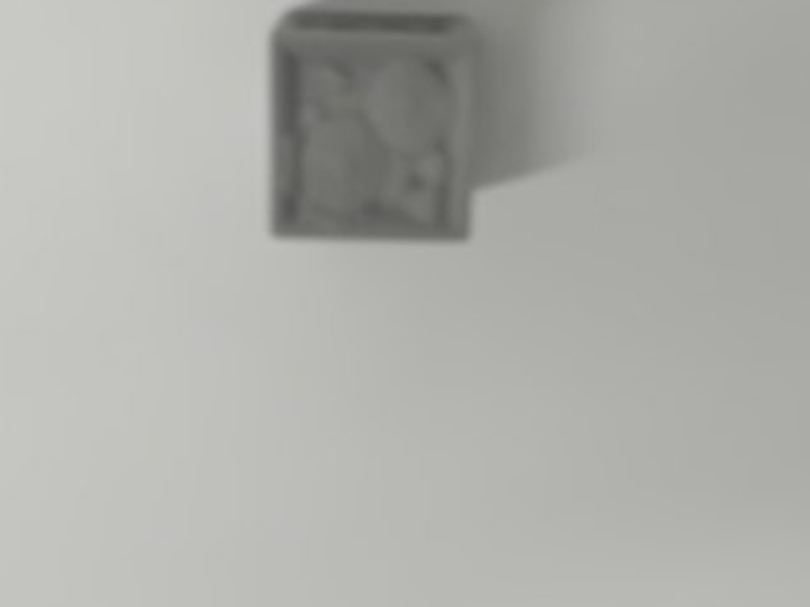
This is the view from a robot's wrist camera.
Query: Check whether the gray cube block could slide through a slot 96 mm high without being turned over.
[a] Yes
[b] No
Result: a
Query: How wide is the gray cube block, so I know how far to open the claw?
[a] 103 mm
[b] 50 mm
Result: b
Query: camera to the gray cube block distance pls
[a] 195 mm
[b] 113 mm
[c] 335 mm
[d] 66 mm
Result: c
